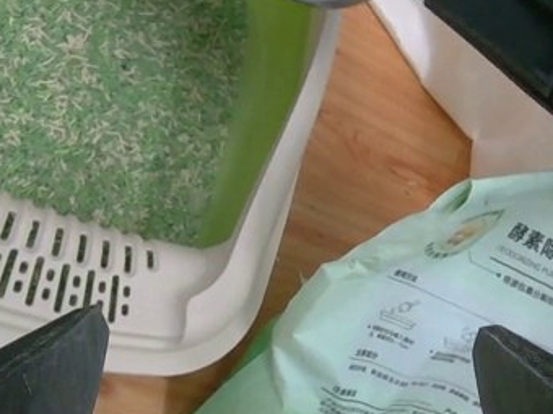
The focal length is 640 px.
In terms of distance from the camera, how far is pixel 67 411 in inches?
4.95

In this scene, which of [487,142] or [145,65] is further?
[487,142]

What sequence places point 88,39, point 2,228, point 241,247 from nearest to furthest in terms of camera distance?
1. point 2,228
2. point 241,247
3. point 88,39

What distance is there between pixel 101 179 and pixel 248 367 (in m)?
0.14

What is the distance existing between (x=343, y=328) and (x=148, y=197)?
0.523 feet

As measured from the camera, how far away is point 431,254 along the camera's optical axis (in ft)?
1.14

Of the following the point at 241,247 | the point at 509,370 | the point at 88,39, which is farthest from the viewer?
the point at 88,39

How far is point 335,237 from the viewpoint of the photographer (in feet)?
1.71

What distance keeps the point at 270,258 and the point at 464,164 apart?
323 millimetres

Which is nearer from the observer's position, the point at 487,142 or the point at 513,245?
the point at 513,245

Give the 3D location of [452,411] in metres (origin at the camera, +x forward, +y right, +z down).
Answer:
(0.395, 0.113, 0.131)

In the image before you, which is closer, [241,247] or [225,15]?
[241,247]

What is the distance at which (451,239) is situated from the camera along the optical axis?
341 millimetres

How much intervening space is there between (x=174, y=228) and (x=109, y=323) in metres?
0.13

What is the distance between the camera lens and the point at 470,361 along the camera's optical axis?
37.4 cm

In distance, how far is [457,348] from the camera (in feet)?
1.19

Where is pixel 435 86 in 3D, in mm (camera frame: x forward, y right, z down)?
(617, 153, -115)

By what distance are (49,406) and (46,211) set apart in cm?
22.3

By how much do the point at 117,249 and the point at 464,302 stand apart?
0.20m

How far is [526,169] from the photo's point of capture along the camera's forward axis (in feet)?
1.68

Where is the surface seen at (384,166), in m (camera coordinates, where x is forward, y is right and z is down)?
(0.571, 0.097, -0.036)

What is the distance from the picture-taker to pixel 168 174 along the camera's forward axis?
43.6cm

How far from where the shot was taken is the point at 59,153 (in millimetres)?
380
